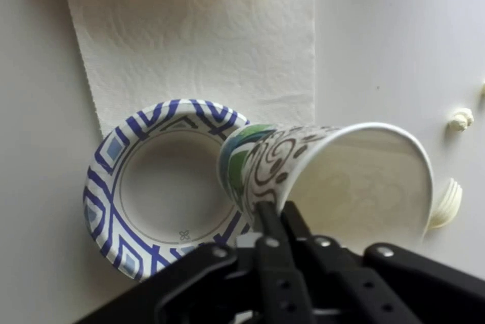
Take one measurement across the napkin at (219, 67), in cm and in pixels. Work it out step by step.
Actual span: about 18.0 cm
Endpoints: (85, 67), (313, 67)
Span in the image = 313 - 85 = 228 px
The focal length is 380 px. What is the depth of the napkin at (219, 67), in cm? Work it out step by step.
Distance = focal length * actual span / span in the image = 380 * 18.0 / 228 = 30.0 cm
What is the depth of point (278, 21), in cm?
29.0
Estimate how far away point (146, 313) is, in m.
0.093
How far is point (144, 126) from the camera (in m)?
0.256
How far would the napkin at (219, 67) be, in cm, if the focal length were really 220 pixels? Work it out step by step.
Distance = focal length * actual span / span in the image = 220 * 18.0 / 228 = 17.4 cm
